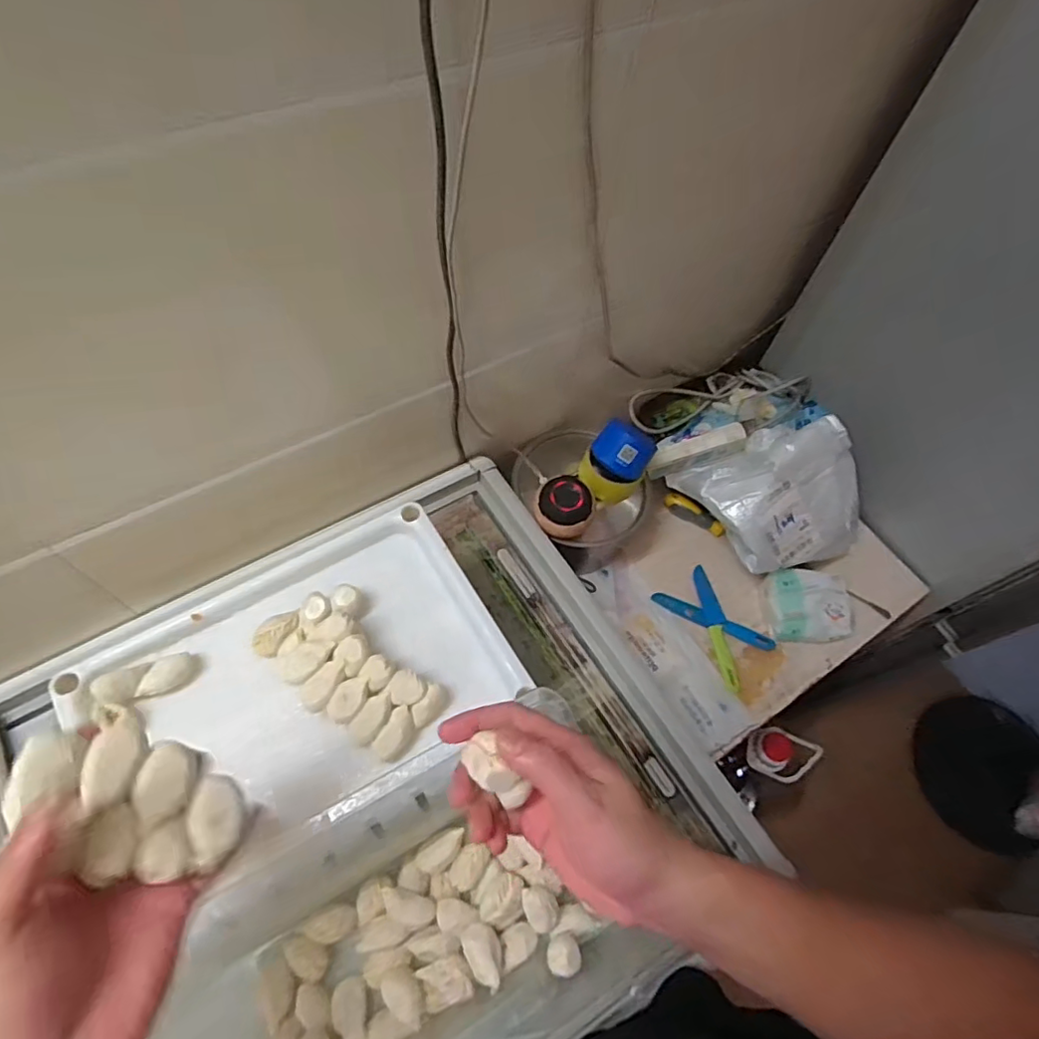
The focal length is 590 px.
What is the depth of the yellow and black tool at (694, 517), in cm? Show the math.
Edge pixels: (663, 497), (725, 532)
Physical size parallel to the image plane: about 11.4 cm
Apparent size = sqrt((725 - 663)^2 + (532 - 497)^2) = 71 px
Depth = focal length * physical size / apparent size = 590 * 11.4 / 71 = 94.7 cm
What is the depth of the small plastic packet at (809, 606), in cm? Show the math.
Edge pixels: (767, 604), (852, 604)
Physical size parallel to the image plane: about 12.6 cm
Apparent size = 852 - 767 = 85 px
Depth = focal length * physical size / apparent size = 590 * 12.6 / 85 = 87.5 cm
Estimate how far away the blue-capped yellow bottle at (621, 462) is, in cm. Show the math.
Edge pixels: (638, 427), (594, 500)
Physical size parallel to the image plane: about 11.7 cm
Apparent size = sqrt((638 - 594)^2 + (500 - 427)^2) = 85 px
Depth = focal length * physical size / apparent size = 590 * 11.7 / 85 = 81.2 cm
